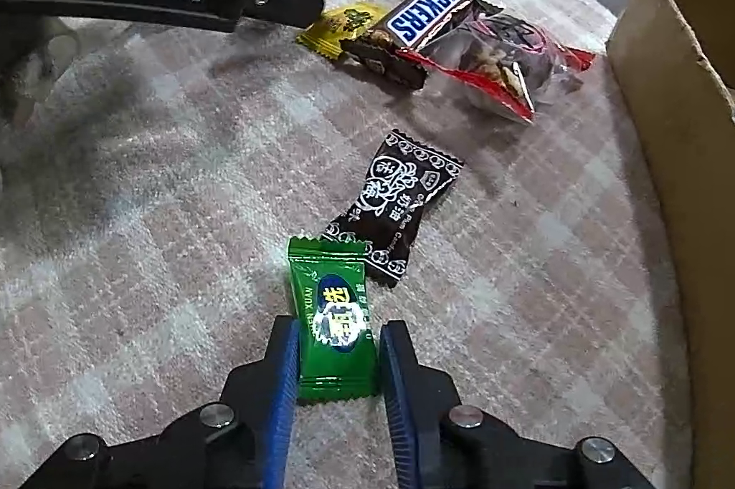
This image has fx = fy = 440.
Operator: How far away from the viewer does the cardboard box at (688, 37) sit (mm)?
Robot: About 108 mm from the camera.
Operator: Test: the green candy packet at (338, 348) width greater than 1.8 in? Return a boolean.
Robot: False
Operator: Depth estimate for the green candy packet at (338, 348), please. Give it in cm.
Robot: Somewhere near 12.0 cm.
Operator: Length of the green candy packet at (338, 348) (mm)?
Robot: Around 47 mm long.
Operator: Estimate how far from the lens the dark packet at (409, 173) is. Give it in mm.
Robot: Somewhere near 144 mm.
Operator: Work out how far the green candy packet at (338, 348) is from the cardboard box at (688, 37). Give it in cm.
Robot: Best guess: 15.9 cm.
